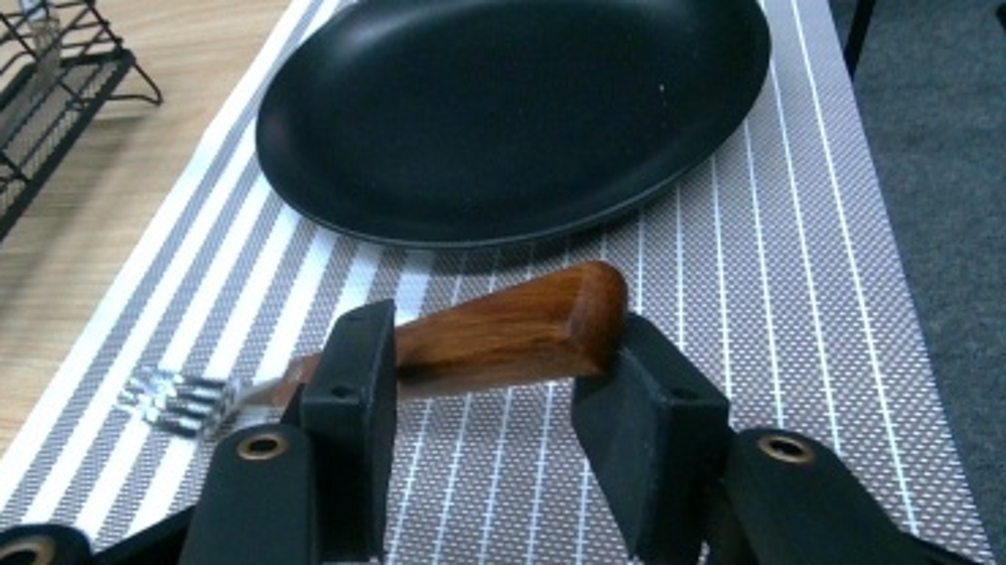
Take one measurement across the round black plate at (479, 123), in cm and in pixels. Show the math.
Physical size ≈ 19.5 cm
Opposite edges: (259, 123), (738, 123)
Apparent size = 738 − 259 = 479 px
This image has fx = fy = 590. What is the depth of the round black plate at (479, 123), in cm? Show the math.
Depth = focal length × physical size ÷ apparent size = 590 × 19.5 ÷ 479 = 24.0 cm
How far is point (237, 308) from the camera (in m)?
0.240
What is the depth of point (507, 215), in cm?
21.4
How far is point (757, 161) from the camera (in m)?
0.219
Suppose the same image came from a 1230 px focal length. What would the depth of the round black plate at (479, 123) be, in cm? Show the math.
Depth = focal length × physical size ÷ apparent size = 1230 × 19.5 ÷ 479 = 50.1 cm
